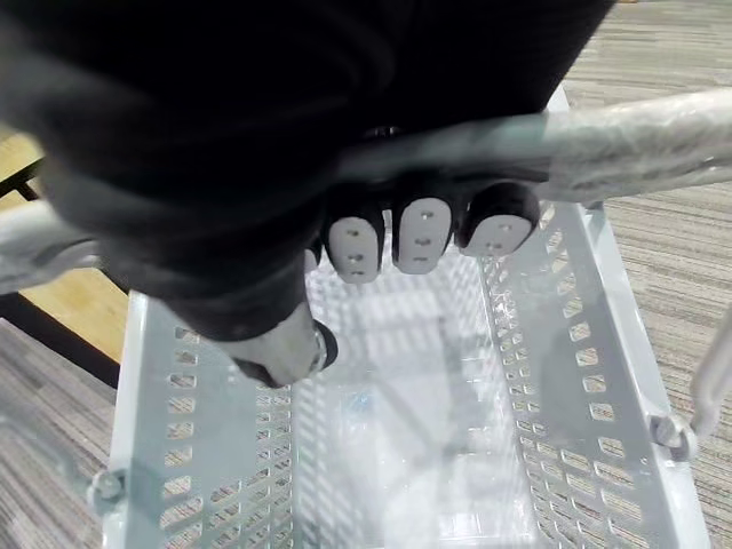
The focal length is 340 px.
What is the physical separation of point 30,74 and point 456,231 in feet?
0.278

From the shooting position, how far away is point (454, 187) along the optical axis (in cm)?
7.8

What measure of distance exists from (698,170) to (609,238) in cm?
9.2

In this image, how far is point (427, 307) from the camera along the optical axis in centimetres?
36.3

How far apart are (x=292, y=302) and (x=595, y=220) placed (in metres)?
0.151

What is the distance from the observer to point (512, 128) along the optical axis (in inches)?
2.77

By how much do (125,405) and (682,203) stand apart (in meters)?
1.082

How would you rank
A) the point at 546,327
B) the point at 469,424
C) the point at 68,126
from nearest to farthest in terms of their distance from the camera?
the point at 68,126
the point at 546,327
the point at 469,424

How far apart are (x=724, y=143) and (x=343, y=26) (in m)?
0.079

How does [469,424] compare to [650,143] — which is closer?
[650,143]

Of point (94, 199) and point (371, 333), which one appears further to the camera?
point (371, 333)

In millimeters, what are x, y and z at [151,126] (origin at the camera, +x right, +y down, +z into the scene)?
(-27, -21, 45)

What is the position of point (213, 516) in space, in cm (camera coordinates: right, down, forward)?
(-8.3, 13.2, 19.8)

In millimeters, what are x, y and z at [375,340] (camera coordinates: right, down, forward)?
(19, 55, 359)

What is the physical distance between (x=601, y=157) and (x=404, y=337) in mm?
296

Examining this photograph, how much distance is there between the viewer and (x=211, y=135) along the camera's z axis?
1.86 inches

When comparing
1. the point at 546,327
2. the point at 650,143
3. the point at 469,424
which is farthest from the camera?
the point at 469,424

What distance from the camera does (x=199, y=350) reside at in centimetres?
20.0

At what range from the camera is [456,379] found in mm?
336

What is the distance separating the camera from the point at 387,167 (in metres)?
0.076

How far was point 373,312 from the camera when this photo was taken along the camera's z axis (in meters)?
0.370

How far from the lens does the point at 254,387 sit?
0.871ft

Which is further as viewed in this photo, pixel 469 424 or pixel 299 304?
pixel 469 424
